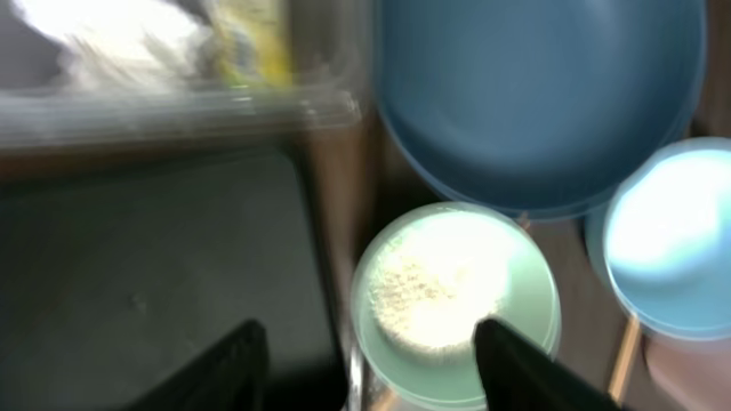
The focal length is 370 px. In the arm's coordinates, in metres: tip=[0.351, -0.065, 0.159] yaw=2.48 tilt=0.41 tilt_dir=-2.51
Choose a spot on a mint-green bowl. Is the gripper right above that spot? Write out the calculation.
Mint-green bowl: at (438, 386)
Where the gripper would land: (338, 239)
Error right in the picture ≈ 0.064 m
Error up in the picture ≈ -0.092 m
Picture right, in the arm's axes = (cos(yaw), sin(yaw)) = (cos(2.48), sin(2.48)) = (-0.789, 0.614)
Picture up, in the arm's axes = (-sin(yaw), cos(yaw)) = (-0.614, -0.789)
Move = error right × picture right + error up × picture up = 0.064 × (-0.789, 0.614) + (-0.092) × (-0.614, -0.789) = (0.006, 0.112) m
Target = tip + move = (0.351, -0.065) + (0.006, 0.112) = (0.357, 0.047) m
Distance to move = √(0.006² + 0.112²) = 0.112 m
Lined up (within 0.02 m)? 0.112 ≥ 0.02, so no
